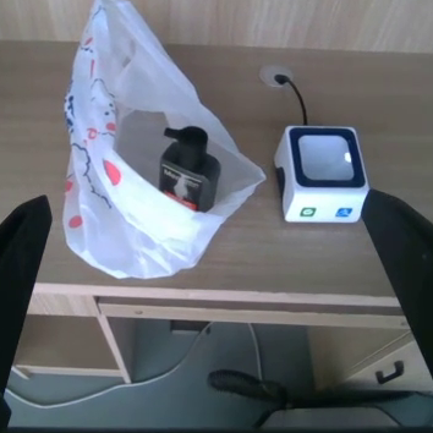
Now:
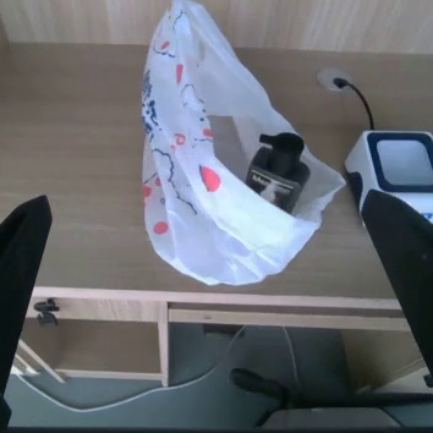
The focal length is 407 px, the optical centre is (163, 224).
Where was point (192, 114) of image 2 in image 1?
[99, 108]
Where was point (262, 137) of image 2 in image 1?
[166, 131]
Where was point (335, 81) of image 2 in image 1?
[276, 77]
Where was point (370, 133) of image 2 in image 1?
[292, 129]
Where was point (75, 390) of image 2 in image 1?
[37, 386]
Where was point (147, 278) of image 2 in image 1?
[64, 271]
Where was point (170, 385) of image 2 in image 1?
[134, 382]
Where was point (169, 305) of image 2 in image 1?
[96, 299]
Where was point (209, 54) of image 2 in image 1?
[139, 50]
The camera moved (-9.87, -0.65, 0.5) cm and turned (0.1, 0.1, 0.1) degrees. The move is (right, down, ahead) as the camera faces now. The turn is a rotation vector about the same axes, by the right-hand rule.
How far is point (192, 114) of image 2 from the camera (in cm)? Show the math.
In image 1: (99, 108)
Lens distortion: small
Without the rotation = (99, 108) rotated by (-0.1, -0.1, -0.1) degrees = (98, 109)
Disparity in x = 98 - 192 = -94 px
Pixels from centre = 98 - 163 = -65 px
Depth = (focal length * move right - pixels from centre * move ahead) / disparity = (407 * (-9.87) - (-65) * 0.5) / (-94) = (-4017.09 - (-32.5)) / (-94) = -3984.59 / (-94) = 42.4 cm
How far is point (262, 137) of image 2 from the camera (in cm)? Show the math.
In image 1: (166, 131)
Lens distortion: small
Without the rotation = (166, 131) rotated by (-0.1, -0.1, -0.1) degrees = (165, 132)
Disparity in x = 165 - 262 = -97 px
Pixels from centre = 165 - 163 = 2 px
Depth = (focal length * move right - pixels from centre * move ahead) / disparity = (407 * (-9.87) - 2 * 0.5) / (-97) = (-4017.09 - 1) / (-97) = -4018.09 / (-97) = 41.4 cm
